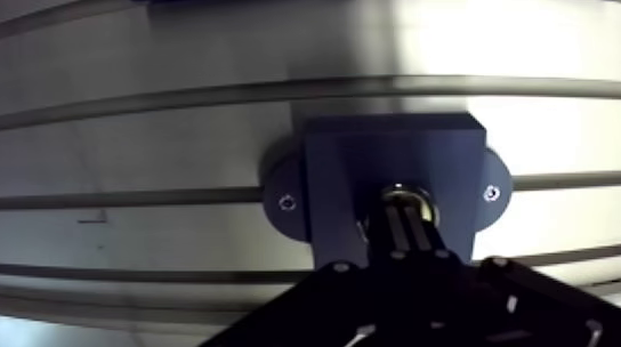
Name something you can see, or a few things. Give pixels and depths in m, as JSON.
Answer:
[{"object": "counter", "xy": [127, 135], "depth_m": 0.200}, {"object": "housing", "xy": [348, 162], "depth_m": 0.176}, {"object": "bearing", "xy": [428, 204], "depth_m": 0.176}]

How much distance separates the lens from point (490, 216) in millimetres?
199

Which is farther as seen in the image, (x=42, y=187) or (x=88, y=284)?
(x=88, y=284)

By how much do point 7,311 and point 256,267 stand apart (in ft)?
0.633

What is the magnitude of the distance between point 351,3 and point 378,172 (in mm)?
72

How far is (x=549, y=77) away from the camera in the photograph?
0.180 metres

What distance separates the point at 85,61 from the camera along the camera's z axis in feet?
0.606

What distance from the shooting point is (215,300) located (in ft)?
0.790

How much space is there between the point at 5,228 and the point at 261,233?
17.0 cm

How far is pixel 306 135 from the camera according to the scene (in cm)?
17.4

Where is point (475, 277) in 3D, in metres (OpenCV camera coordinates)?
(0.047, 0.030, 0.117)

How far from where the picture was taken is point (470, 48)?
0.178 metres

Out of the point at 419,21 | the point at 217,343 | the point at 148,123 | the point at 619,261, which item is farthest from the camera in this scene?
the point at 619,261

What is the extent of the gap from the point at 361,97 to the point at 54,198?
0.179 m

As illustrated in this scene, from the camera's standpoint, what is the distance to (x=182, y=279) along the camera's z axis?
0.240 meters

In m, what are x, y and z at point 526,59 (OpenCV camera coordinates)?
(0.098, -0.052, 0.178)

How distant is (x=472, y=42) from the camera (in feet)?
0.579

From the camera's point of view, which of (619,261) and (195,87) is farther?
(619,261)
